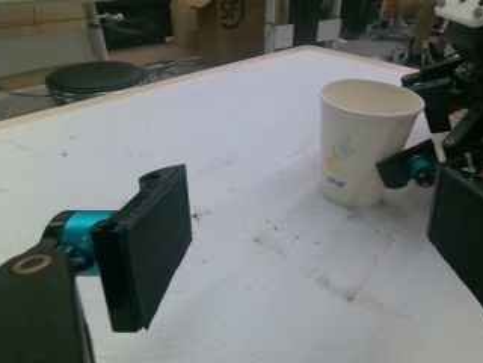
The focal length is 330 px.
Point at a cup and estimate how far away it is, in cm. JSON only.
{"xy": [384, 103], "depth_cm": 25.4}
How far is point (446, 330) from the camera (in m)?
0.173
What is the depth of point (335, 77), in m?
0.537
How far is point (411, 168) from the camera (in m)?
0.220
